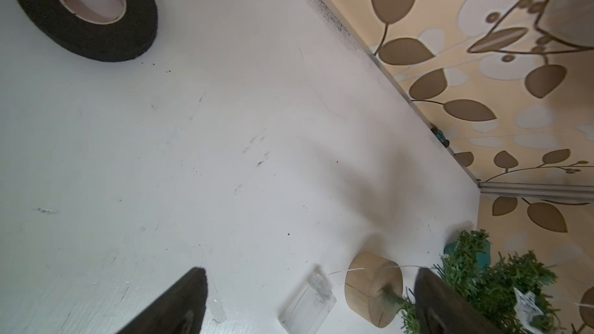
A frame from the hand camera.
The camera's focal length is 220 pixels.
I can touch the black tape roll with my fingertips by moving 7 in to the left, 3 in up and 6 in forward.
